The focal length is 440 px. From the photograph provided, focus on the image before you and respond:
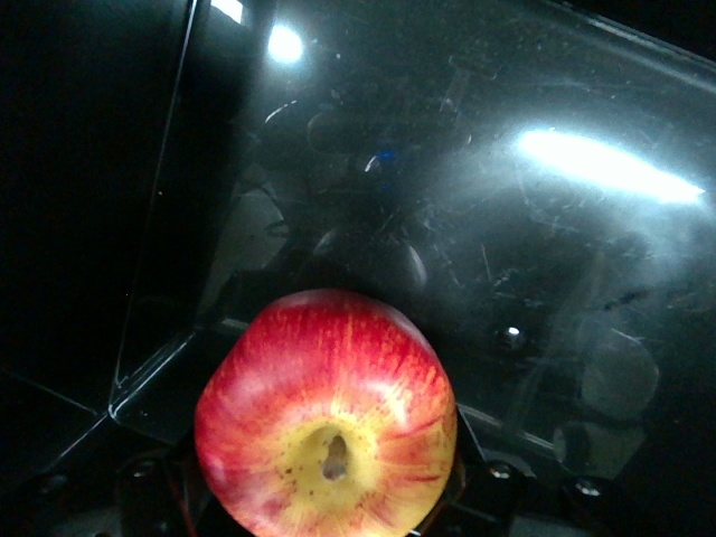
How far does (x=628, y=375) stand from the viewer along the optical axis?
169mm

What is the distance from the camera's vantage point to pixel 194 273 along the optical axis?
0.564 feet

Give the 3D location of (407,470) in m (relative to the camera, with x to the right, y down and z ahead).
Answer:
(0.012, 0.053, 0.115)

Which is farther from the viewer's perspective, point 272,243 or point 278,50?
point 272,243

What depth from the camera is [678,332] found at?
162mm

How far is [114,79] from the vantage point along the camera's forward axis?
5.00 inches

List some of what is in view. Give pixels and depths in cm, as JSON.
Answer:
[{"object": "apple", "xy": [327, 417], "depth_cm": 10.9}]

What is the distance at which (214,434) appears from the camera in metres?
0.113

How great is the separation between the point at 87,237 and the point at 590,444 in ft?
0.678

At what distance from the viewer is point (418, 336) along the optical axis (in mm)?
131

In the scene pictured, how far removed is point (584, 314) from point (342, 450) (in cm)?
10.6

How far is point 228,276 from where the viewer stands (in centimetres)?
17.1

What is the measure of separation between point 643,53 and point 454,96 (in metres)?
0.060

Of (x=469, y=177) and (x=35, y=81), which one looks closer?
(x=35, y=81)

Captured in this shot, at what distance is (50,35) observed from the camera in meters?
0.103

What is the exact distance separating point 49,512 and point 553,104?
0.177 m

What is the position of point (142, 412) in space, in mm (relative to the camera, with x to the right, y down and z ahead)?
(-99, 63, 195)
